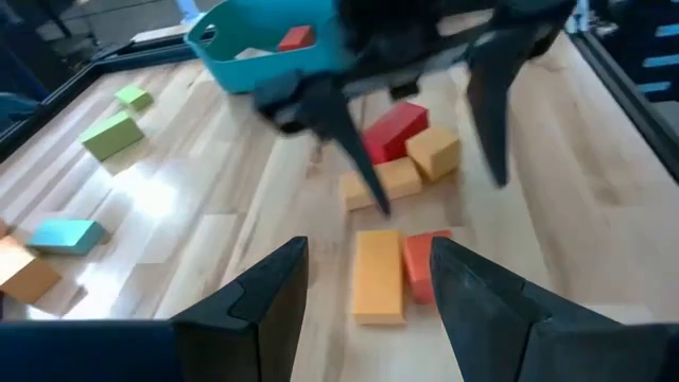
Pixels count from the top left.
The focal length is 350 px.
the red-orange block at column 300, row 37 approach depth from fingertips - 403 mm.
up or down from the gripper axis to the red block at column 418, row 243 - Down.
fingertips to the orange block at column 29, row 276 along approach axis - 137 mm.
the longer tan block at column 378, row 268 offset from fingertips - 13 mm right, then 63 mm down, then 92 mm forward.
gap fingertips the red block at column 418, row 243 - 105 mm.
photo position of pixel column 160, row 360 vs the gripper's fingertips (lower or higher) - Lower.
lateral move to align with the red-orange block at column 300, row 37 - 66 mm left.
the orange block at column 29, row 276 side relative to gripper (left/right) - Left.
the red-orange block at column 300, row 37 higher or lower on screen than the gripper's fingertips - Higher.
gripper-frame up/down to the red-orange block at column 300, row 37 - 95 mm up.
